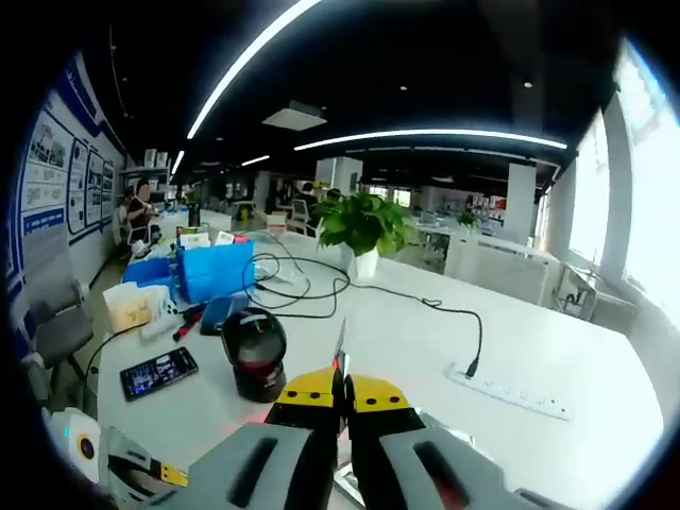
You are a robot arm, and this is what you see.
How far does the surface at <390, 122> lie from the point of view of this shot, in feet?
11.3

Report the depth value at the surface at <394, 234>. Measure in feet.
2.4

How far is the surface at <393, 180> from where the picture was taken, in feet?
18.1

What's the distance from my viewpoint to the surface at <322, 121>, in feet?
11.2

